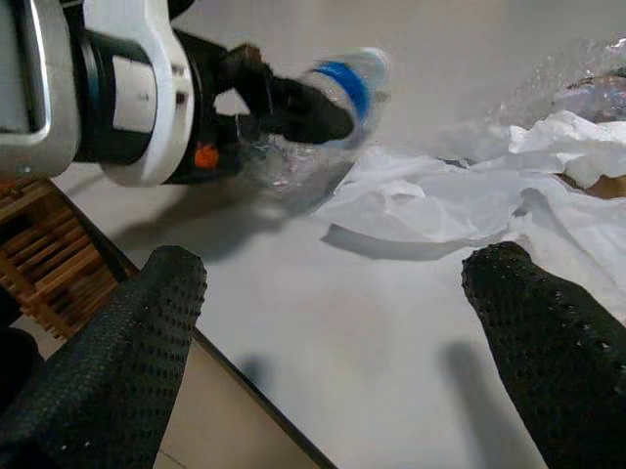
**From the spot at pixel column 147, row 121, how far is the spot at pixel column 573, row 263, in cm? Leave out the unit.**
17.5

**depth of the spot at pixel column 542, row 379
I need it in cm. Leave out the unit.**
7.2

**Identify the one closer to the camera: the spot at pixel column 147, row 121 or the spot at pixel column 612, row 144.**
spot at pixel column 147, row 121

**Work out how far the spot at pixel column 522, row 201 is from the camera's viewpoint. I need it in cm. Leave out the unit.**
18.6

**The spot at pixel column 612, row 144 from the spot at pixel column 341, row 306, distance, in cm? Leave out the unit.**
14.7

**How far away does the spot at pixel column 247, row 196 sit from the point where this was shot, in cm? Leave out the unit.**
22.6

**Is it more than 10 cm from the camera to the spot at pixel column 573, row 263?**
yep

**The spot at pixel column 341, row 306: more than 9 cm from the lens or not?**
yep

